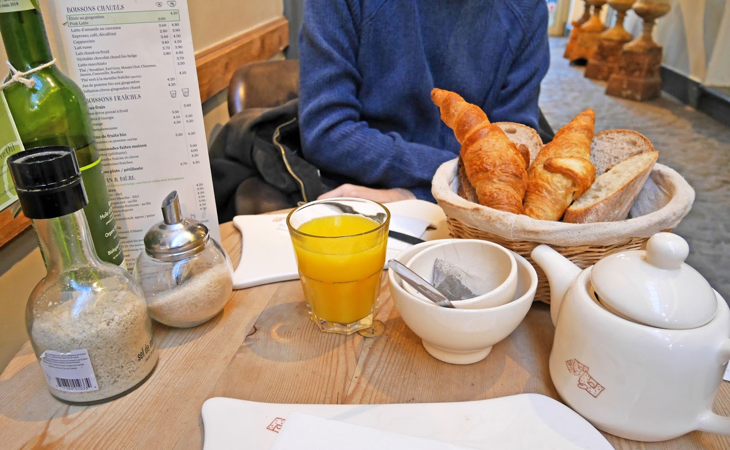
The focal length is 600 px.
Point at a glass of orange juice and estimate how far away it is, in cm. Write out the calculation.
Pixel: (340, 259)
Edges: (339, 198), (346, 334)
Apparent size = sqrt((346 - 339)^2 + (334 - 198)^2) = 136 px
Real size ≈ 11.6 cm
Depth = focal length * real size / apparent size = 600 * 11.6 / 136 = 51.2 cm
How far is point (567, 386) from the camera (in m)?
0.426
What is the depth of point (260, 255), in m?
0.627
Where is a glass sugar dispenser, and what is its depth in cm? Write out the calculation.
Pixel: (183, 269)
Edges: (167, 196), (195, 325)
Apparent size = sqrt((195 - 167)^2 + (325 - 196)^2) = 132 px
Real size ≈ 10.9 cm
Depth = focal length * real size / apparent size = 600 * 10.9 / 132 = 49.5 cm
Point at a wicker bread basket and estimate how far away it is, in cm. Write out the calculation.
Pixel: (565, 236)
Edges: (450, 225), (686, 214)
Apparent size = sqrt((686 - 450)^2 + (225 - 214)^2) = 236 px
Real size ≈ 19.9 cm
Depth = focal length * real size / apparent size = 600 * 19.9 / 236 = 50.6 cm
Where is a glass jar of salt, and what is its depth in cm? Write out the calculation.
Pixel: (80, 289)
Edges: (38, 149), (110, 399)
Apparent size = sqrt((110 - 38)^2 + (399 - 149)^2) = 260 px
Real size ≈ 18.5 cm
Depth = focal length * real size / apparent size = 600 * 18.5 / 260 = 42.7 cm
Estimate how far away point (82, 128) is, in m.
0.491
